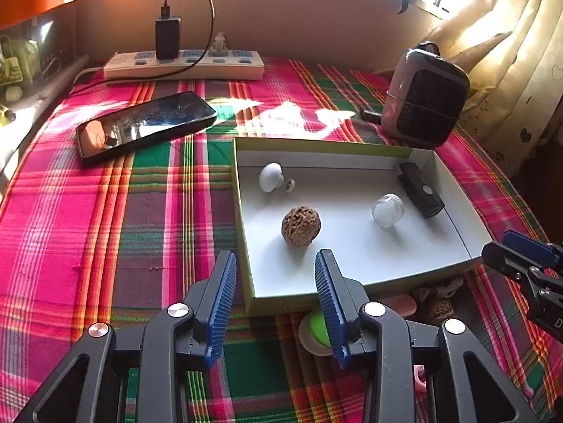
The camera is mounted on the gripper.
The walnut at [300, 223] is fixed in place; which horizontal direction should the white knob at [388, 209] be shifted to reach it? left
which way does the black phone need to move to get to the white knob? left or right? right
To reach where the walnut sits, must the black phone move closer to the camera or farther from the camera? closer
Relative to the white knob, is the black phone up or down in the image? up
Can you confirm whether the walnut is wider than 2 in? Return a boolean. False
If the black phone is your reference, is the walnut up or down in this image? down
